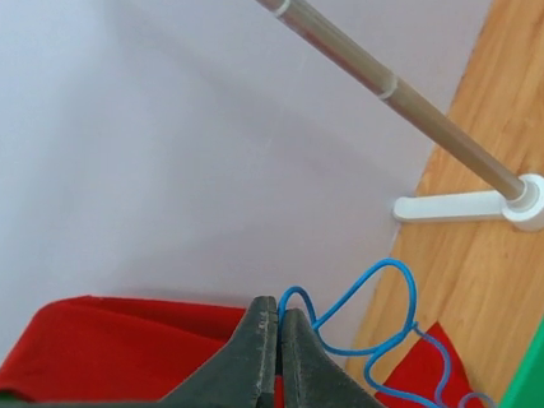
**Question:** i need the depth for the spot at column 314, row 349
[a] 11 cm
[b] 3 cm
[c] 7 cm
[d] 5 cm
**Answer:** a

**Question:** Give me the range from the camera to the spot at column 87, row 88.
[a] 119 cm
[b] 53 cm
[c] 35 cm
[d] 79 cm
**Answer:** b

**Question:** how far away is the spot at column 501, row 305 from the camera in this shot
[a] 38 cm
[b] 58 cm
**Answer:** b

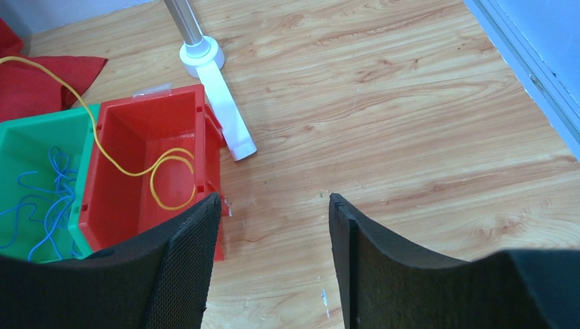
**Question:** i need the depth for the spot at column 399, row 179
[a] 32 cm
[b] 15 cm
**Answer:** a

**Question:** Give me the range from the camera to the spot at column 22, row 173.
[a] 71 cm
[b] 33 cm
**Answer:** b

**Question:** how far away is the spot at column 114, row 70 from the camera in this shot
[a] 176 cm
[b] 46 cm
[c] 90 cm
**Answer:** b

